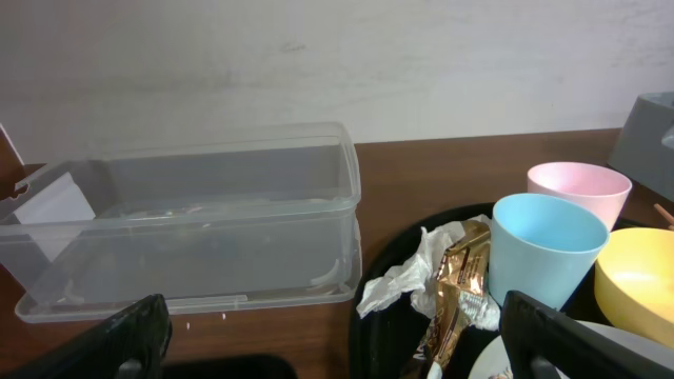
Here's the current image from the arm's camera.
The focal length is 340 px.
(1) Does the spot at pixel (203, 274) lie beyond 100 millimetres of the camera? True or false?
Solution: true
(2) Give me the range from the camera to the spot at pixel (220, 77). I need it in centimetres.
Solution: 55.8 centimetres
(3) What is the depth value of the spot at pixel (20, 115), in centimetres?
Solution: 57.0 centimetres
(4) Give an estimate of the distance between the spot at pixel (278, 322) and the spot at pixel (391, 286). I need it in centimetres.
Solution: 10.3 centimetres
